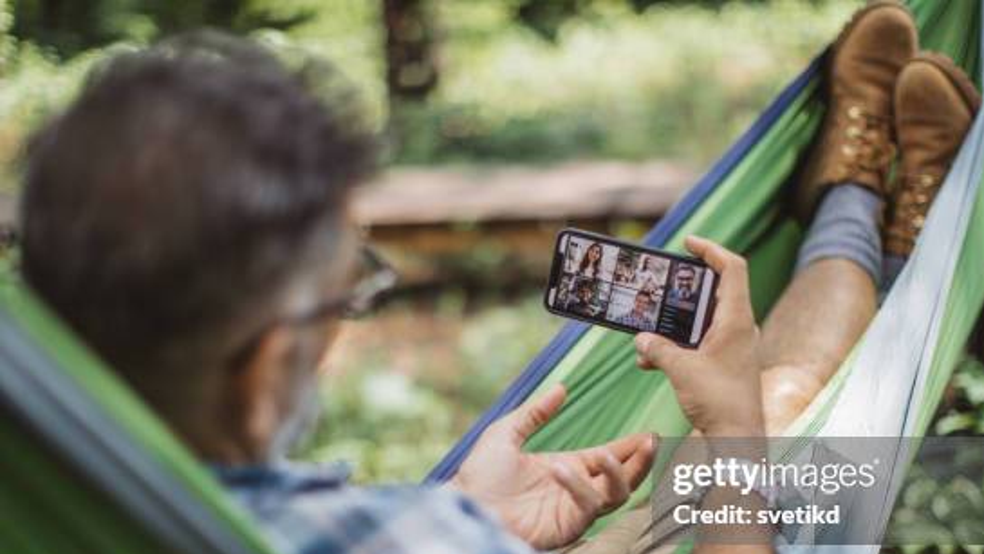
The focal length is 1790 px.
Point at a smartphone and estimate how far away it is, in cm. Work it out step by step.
Location: (631, 287)
Edges: (553, 266), (712, 309)
Apparent size = √((712 - 553)² + (309 - 266)²) = 165 px
Real size ≈ 14.5 cm
Distance = focal length · real size / apparent size = 1790 · 14.5 / 165 = 157.3 cm
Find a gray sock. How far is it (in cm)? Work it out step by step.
Location: (845, 230)
Edges: (842, 257), (853, 184)
Apparent size = √((853 - 842)² + (257 - 184)²) = 74 px
Real size ≈ 7.6 cm
Distance = focal length · real size / apparent size = 1790 · 7.6 / 74 = 183.8 cm
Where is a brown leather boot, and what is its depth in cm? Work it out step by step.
Location: (925, 139)
Edges: (900, 255), (945, 56)
Apparent size = √((945 - 900)² + (255 - 56)²) = 204 px
Real size ≈ 21.4 cm
Distance = focal length · real size / apparent size = 1790 · 21.4 / 204 = 187.8 cm
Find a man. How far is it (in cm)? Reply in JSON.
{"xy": [233, 379], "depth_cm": 119.2}
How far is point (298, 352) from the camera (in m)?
1.202
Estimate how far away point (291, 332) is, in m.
1.195
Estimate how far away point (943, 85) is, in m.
1.862
